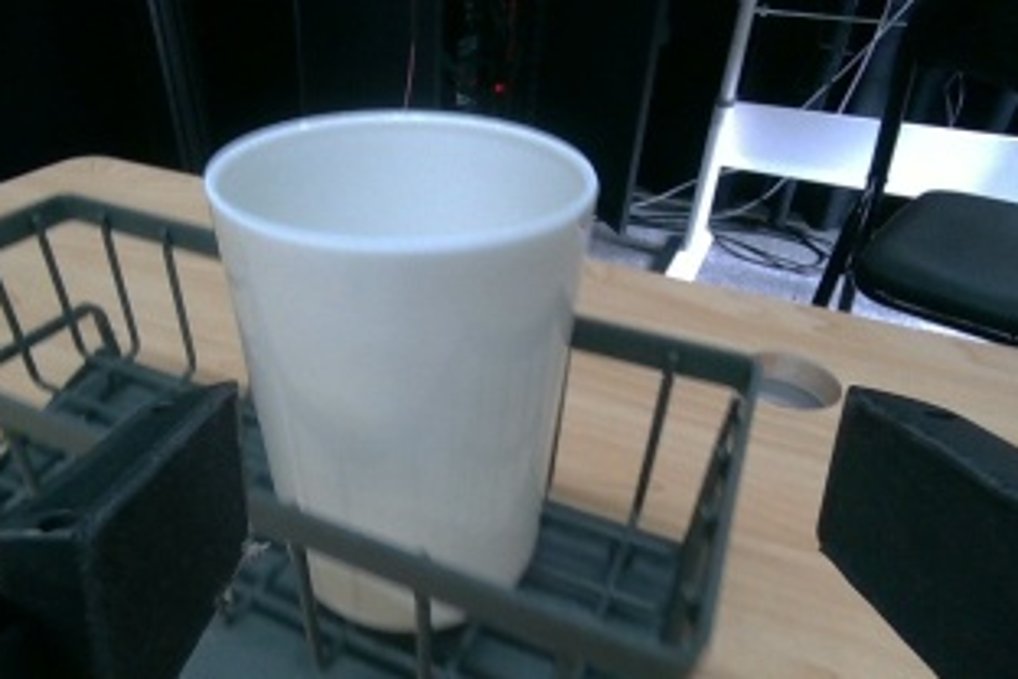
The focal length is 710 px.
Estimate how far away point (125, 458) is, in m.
0.07
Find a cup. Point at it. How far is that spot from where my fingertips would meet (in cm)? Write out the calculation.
Where the fingertips would meet: at (517, 445), depth ≈ 11.2 cm
Cup: at (402, 220), depth ≈ 17.1 cm
Forward = object depth - fingertip depth = 17.1 - 11.2 = 5.9 cm
Right of the fingertips ≈ -2.3 cm
Down from the fingertips ≈ -5.0 cm
Distance = sqrt(forward^2 + right^2 + down^2) = sqrt(5.9^2 + (-2.3)^2 + (-5.0)^2) = 8.1 cm
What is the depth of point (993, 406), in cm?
32.9
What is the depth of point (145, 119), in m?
1.34
